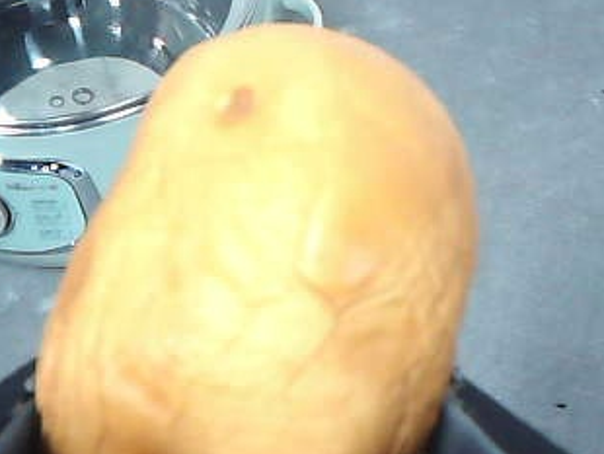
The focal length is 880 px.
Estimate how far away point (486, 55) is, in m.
0.629
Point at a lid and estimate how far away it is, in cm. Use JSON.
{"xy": [16, 47], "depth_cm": 58.4}
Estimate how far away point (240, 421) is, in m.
0.094
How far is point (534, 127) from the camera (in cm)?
58.8
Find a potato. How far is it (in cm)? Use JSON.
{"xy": [250, 349], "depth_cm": 9.4}
